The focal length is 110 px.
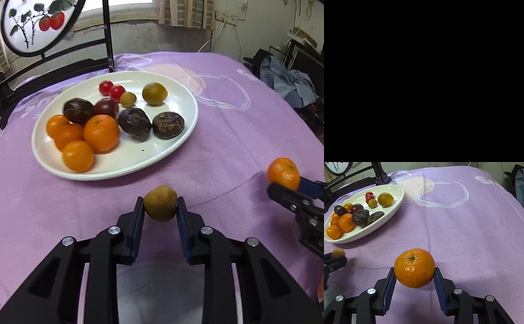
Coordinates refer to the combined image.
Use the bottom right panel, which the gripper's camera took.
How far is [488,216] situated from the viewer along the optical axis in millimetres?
200

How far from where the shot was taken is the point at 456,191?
266 millimetres

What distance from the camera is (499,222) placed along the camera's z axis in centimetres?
18.6

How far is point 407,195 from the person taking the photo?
29.1 cm

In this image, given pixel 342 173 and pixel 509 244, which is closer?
pixel 509 244

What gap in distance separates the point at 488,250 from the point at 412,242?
0.127 m

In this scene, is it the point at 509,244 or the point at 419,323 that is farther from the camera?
the point at 509,244

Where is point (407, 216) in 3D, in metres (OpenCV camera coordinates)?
(-0.036, -0.059, 0.238)

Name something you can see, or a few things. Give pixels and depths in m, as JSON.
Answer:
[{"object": "mandarin", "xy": [414, 268], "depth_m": 0.099}, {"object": "cloth", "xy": [485, 180], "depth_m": 0.302}]

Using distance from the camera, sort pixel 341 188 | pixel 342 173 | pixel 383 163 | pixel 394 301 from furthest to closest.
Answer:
1. pixel 383 163
2. pixel 341 188
3. pixel 342 173
4. pixel 394 301

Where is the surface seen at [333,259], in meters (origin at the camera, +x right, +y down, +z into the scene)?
(-0.130, 0.025, 0.120)

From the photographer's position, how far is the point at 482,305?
6.6 cm

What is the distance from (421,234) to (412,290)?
100 mm

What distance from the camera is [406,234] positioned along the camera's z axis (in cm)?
20.5

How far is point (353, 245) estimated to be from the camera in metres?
0.203

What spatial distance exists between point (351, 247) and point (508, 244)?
12.07 inches

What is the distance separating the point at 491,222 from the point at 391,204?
24.3 cm

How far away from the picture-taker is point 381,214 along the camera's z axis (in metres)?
0.211
